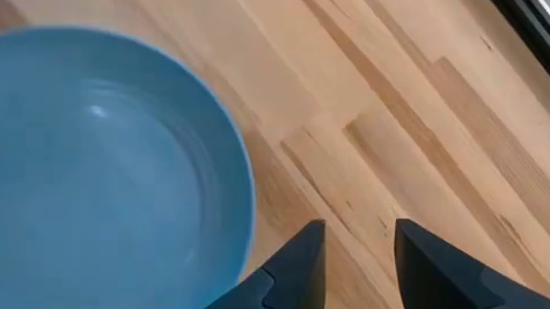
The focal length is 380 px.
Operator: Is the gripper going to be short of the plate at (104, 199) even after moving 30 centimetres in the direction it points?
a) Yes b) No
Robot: b
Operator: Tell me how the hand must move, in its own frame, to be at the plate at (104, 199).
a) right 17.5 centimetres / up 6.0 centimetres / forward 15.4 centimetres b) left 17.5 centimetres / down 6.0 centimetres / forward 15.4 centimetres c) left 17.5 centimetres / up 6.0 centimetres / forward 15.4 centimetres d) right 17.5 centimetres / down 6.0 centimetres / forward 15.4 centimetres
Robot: b
